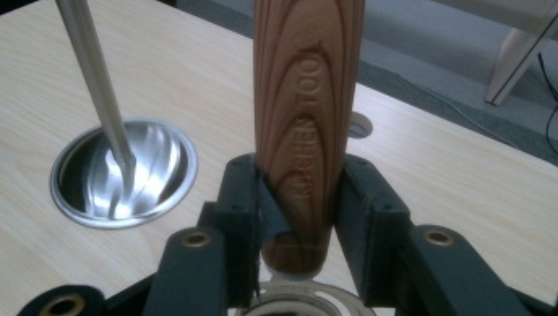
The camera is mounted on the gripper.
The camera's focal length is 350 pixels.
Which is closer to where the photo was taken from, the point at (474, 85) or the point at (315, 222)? point at (315, 222)
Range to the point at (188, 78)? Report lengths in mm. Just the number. 470
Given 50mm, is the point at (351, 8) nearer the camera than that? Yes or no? no
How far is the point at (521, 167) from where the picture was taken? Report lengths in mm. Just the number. 429
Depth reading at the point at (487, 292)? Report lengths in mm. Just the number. 58
